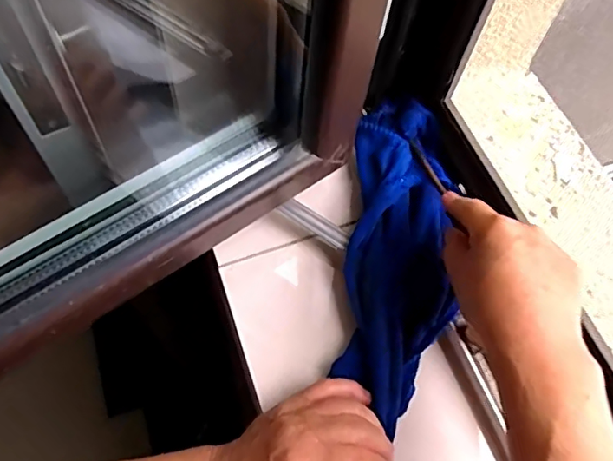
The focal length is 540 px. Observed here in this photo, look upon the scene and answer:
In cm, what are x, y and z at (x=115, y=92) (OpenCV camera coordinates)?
(-17.6, -12.8, 48.8)

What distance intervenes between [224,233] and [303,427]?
0.144 metres

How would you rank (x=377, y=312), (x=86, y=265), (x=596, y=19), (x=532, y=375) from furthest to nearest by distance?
(x=596, y=19), (x=377, y=312), (x=86, y=265), (x=532, y=375)

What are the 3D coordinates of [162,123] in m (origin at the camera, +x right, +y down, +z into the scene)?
(-0.137, -0.102, 0.506)

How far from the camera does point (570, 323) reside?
309 mm

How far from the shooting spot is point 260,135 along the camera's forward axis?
16.17 inches

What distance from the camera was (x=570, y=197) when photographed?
1.687 ft

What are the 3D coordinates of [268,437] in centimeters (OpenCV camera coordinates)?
(-2.5, 13.2, 35.6)

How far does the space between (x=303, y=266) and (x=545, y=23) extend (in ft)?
1.156

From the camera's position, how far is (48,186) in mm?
483

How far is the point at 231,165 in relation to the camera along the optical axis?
401mm

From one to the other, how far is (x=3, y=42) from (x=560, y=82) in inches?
76.26

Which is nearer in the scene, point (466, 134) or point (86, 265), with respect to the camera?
point (86, 265)

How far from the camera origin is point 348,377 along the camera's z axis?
39.6 cm

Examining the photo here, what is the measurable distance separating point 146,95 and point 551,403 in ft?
1.347

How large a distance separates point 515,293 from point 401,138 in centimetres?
19.4

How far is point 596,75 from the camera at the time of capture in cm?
203.3

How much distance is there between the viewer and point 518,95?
0.562 meters

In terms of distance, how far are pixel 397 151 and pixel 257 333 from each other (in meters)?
0.189

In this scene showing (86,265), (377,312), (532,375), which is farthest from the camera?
(377,312)

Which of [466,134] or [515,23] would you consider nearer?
[466,134]

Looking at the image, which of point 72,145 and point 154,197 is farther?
point 72,145

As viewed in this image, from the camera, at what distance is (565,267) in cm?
33.5
